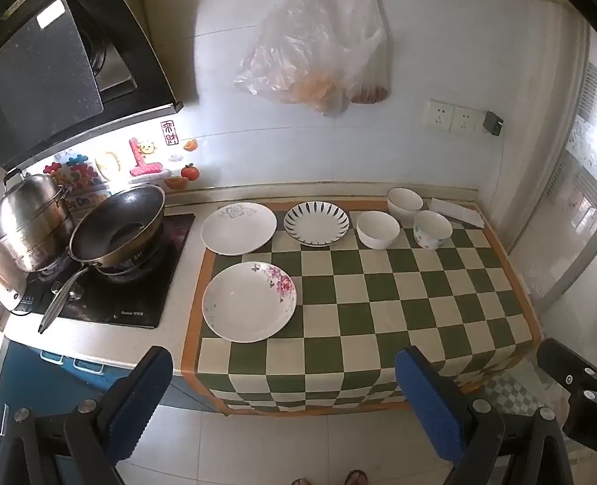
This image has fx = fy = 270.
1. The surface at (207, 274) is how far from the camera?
62.7 centimetres
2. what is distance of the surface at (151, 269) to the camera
63.3 centimetres
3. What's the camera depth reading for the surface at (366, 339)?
49.7 centimetres
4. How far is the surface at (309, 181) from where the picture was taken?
82.6 centimetres
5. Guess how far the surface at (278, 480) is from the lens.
80.3 centimetres
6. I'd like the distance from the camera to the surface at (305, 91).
52.3 centimetres
